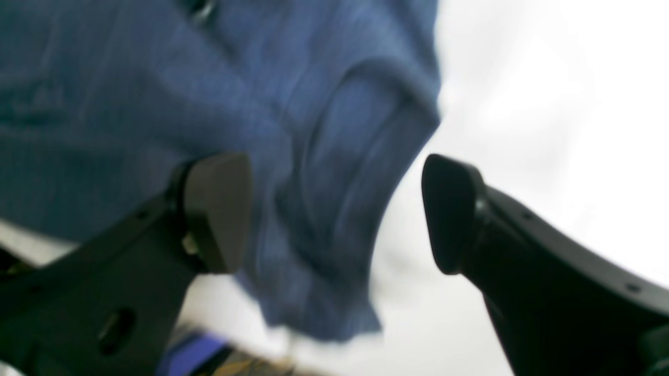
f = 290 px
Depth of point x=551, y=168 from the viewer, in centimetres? Point x=551, y=168 sits about 20.8 cm away.
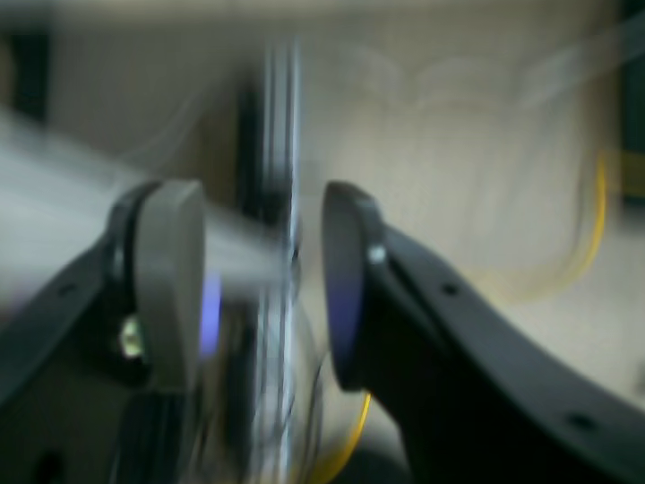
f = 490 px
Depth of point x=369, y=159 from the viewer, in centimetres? Point x=369, y=159 sits about 98.0 cm away.
